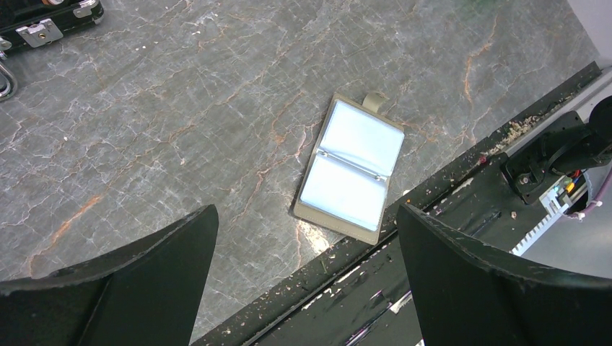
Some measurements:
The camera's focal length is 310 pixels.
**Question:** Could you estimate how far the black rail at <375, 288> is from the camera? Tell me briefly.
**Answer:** In camera coordinates, the black rail at <375, 288> has a depth of 35.7 cm.

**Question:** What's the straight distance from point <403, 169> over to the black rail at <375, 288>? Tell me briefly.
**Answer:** The vector from point <403, 169> to the black rail at <375, 288> has a length of 15.0 cm.

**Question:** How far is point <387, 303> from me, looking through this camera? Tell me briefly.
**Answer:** Point <387, 303> appears at a camera distance of 35.7 cm.

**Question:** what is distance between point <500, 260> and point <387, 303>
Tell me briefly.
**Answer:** The actual distance between point <500, 260> and point <387, 303> is close to 30.4 cm.

